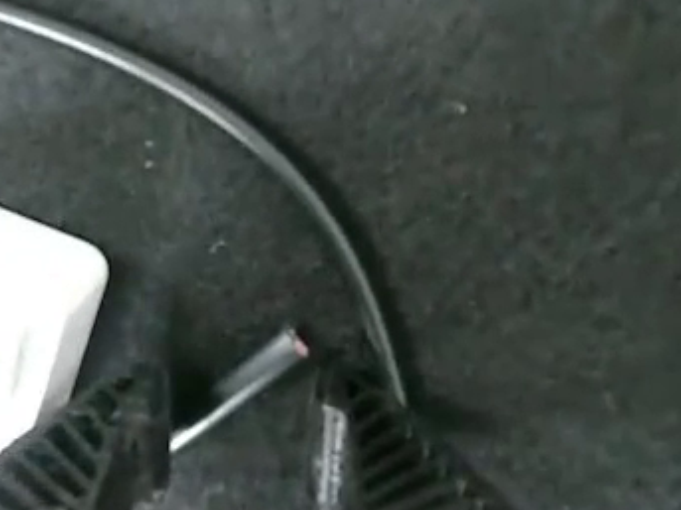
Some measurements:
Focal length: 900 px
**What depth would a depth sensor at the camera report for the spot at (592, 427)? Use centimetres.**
around 11.8 cm

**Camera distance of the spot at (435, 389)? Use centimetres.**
around 11.7 cm

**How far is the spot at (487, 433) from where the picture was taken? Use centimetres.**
around 11.9 cm

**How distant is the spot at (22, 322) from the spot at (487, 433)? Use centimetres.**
around 6.0 cm

